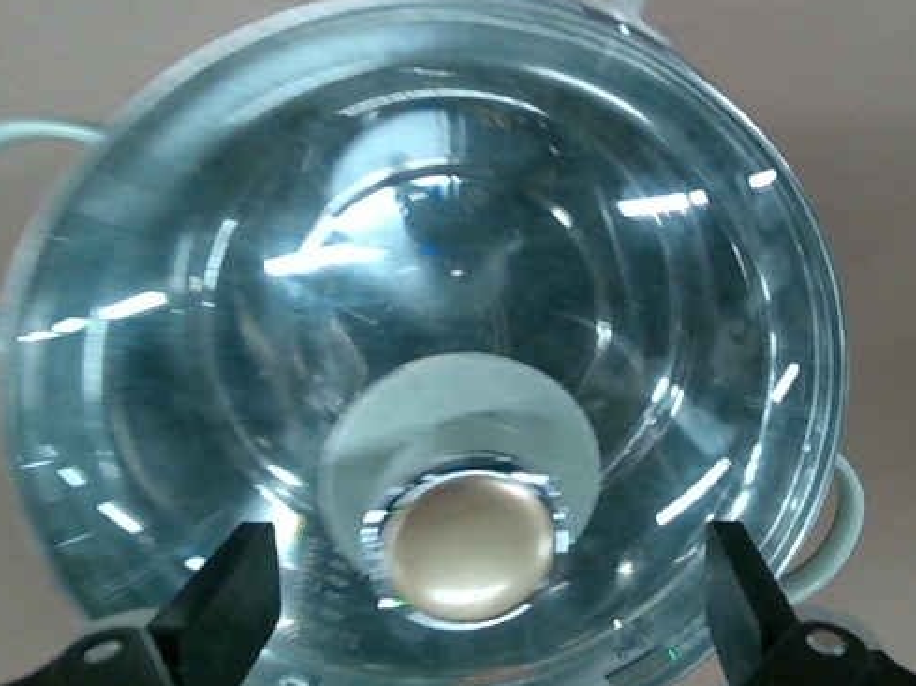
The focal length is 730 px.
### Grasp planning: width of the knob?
4.0 cm

